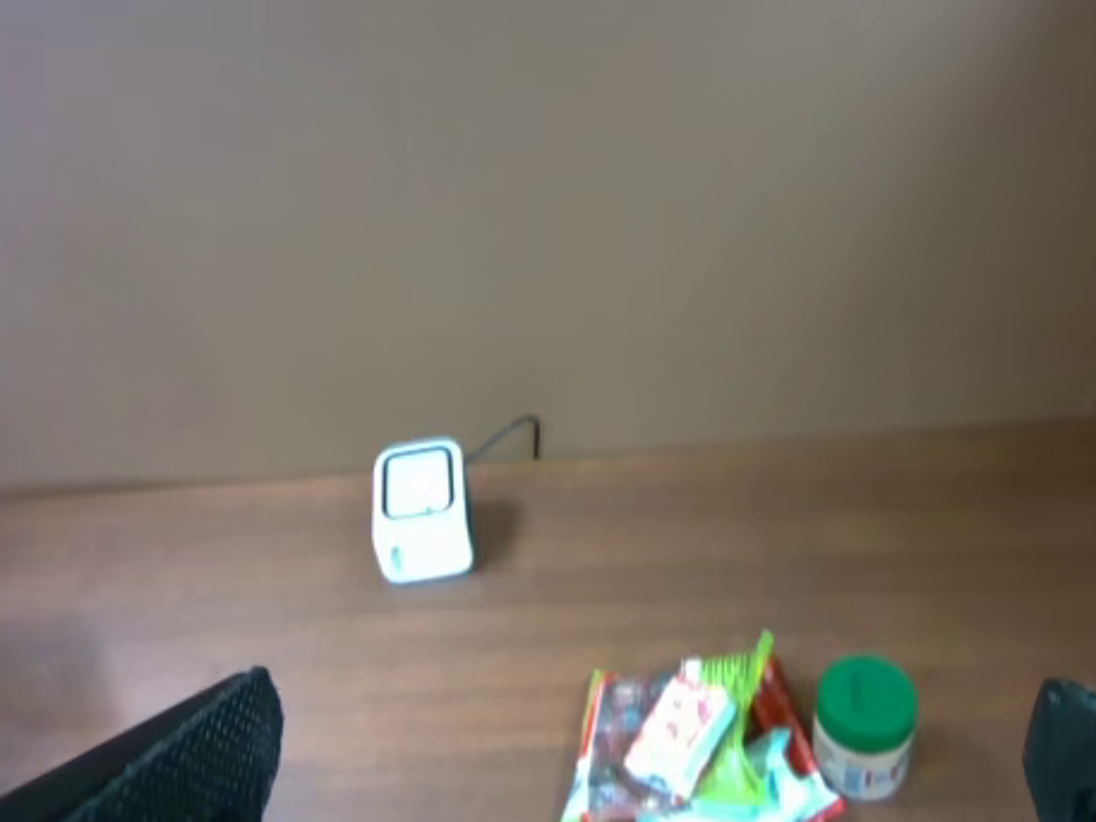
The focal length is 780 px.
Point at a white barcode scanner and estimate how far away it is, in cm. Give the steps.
Location: (423, 526)
Opposite edges: (413, 442), (426, 578)
Size in the image = sqrt((426 - 413)**2 + (578 - 442)**2) = 137 px
Physical size ~ 14.1 cm
Distance = focal length * physical size / size in the image = 780 * 14.1 / 137 = 80.3 cm
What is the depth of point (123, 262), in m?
0.77
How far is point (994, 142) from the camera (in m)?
0.72
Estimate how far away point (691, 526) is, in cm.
80.7
